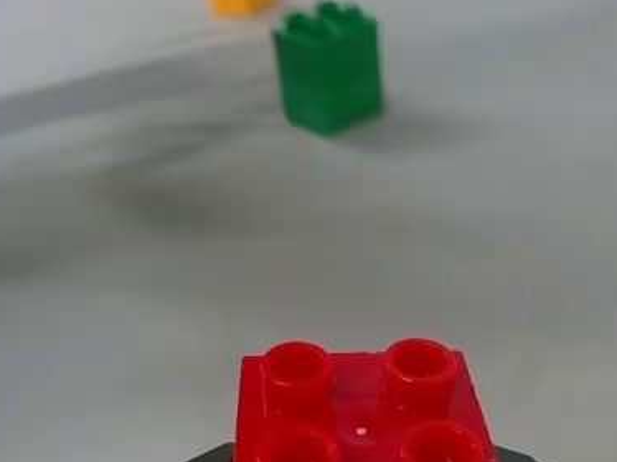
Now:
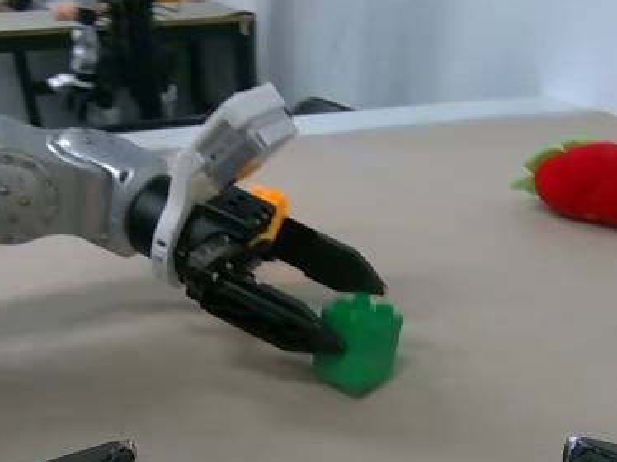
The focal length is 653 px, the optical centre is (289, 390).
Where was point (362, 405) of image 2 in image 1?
[358, 144]
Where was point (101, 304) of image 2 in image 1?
[58, 93]
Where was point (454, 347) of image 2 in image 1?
[478, 75]
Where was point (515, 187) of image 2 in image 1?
out of view
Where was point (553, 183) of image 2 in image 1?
out of view
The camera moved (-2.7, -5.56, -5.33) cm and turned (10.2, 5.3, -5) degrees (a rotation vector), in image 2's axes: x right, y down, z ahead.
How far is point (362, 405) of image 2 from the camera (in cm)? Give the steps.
In image 1: (358, 144)
Lens distortion: small
With the camera's turn undone = (358, 144) rotated by (-10.2, -5.3, 5) degrees = (311, 275)
Parallax in y = 275 − 405 = -130 px
Pixels from centre = 275 − 390 = -115 px
Depth = (focal length × move down − pixels from centre × move ahead) ÷ parallax = (653 × (-5.56) − (-115) × (-5.33)) ÷ (-130) = (-3630.68 − 612.95) ÷ (-130) = -4243.63 ÷ (-130) = 32.6 cm
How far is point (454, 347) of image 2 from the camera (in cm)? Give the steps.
In image 1: (478, 75)
Lens distortion: small
With the camera's turn undone = (478, 75) rotated by (-10.2, -5.3, 5) degrees = (424, 227)
Parallax in y = 227 − 347 = -120 px
Pixels from centre = 227 − 390 = -163 px
Depth = (focal length × move down − pixels from centre × move ahead) ÷ parallax = (653 × (-5.56) − (-163) × (-5.33)) ÷ (-120) = (-3630.68 − 868.79) ÷ (-120) = -4499.47 ÷ (-120) = 37.5 cm
